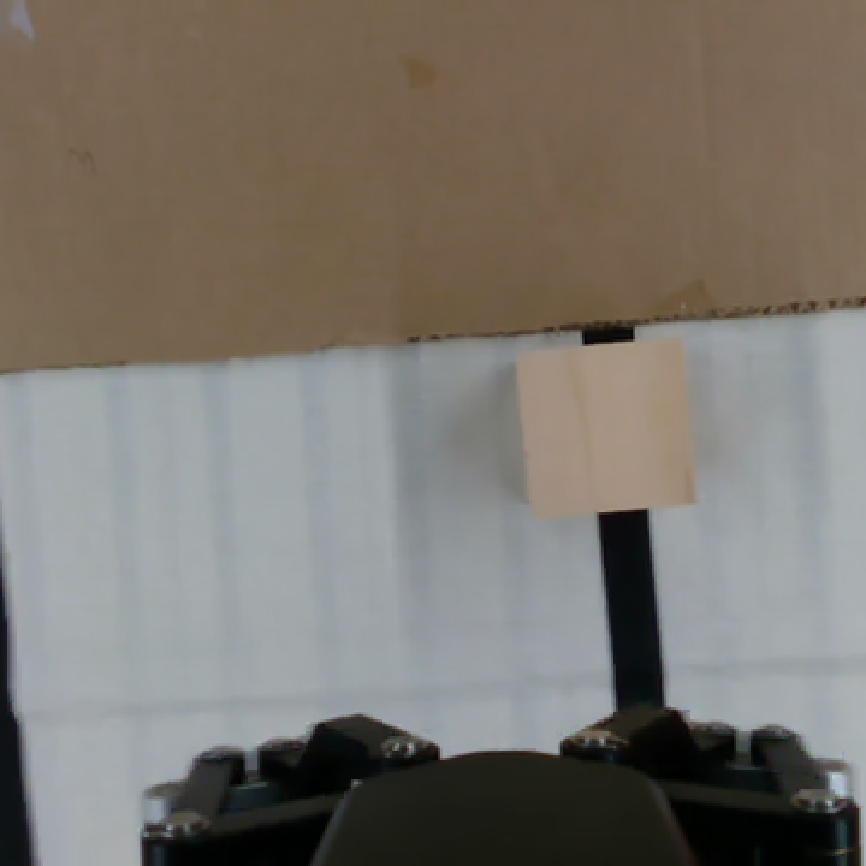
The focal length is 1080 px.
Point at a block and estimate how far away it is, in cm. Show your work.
Location: (602, 393)
Endpoints: (522, 436), (688, 420)
Size in the image = √((688 - 522)² + (436 - 420)²) = 167 px
Physical size ≈ 6.0 cm
Depth = focal length · physical size / size in the image = 1080 · 6.0 / 167 = 38.8 cm
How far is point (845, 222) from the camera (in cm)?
43.5
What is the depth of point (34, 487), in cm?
44.6
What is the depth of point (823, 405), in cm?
44.1
